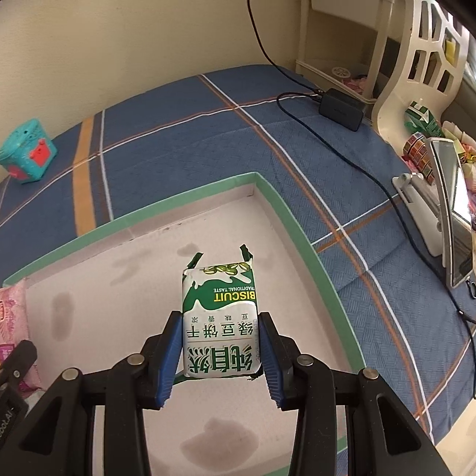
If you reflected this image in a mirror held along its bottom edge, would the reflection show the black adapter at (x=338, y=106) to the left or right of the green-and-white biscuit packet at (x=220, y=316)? right
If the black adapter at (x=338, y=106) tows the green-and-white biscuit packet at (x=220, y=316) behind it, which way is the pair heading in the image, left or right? right
